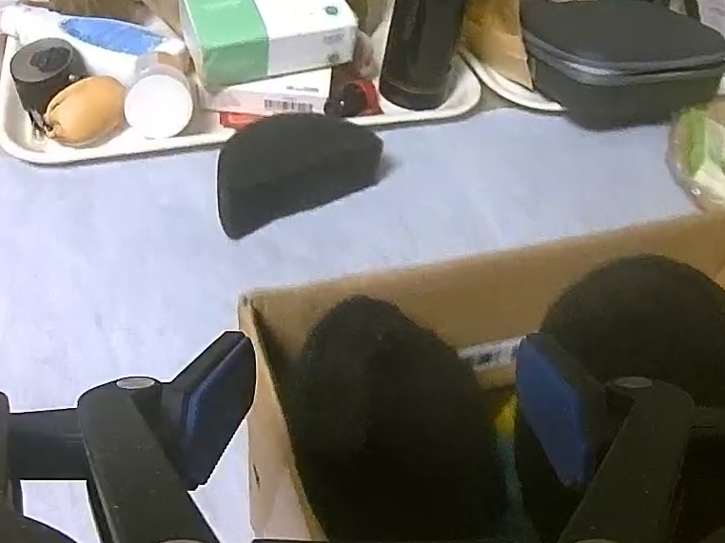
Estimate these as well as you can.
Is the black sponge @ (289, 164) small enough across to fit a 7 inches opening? yes
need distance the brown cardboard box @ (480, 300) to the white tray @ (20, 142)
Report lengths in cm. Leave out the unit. 40.4
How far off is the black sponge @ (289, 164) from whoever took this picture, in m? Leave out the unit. 0.495
